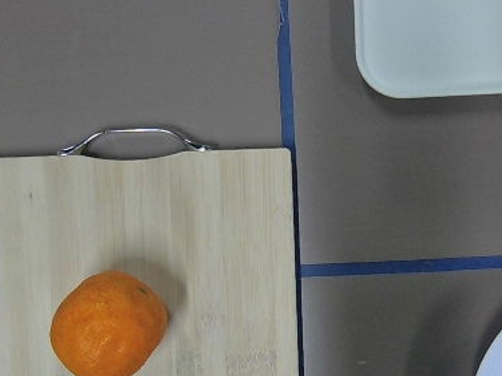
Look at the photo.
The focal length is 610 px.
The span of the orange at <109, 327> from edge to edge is 0.07 m.
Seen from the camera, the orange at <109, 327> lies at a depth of 0.42 m.
